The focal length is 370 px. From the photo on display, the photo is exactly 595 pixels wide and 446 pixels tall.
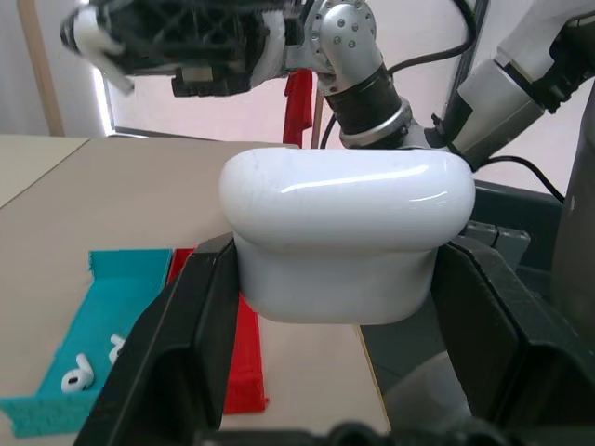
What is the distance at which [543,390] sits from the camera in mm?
60

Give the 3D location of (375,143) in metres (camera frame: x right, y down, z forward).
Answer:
(0.065, -0.069, 0.309)

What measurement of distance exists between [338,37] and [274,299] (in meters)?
0.223

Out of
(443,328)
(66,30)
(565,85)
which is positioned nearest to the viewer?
(443,328)

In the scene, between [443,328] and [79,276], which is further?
[79,276]

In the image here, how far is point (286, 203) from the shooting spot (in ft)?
0.244

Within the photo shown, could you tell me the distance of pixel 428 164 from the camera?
0.254 ft

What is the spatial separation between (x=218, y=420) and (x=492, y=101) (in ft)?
0.999

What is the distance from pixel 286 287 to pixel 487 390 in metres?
0.046

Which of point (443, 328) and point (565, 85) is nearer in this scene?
point (443, 328)

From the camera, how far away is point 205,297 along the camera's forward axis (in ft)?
0.229

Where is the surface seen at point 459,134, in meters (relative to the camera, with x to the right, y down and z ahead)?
(0.138, -0.077, 0.310)

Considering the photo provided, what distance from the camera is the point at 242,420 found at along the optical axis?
0.717 feet

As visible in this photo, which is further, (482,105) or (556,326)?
(482,105)

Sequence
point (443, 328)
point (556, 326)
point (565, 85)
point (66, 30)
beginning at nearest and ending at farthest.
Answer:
point (556, 326), point (443, 328), point (66, 30), point (565, 85)

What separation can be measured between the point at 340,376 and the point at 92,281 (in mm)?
226

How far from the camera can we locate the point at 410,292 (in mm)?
90

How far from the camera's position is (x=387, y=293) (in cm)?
8.9

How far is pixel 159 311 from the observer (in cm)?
6.6

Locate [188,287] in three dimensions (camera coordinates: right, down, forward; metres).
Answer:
(-0.022, 0.013, 0.073)

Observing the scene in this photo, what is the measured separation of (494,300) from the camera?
0.217ft

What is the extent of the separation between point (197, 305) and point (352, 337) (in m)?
0.237

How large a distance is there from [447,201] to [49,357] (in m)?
0.282
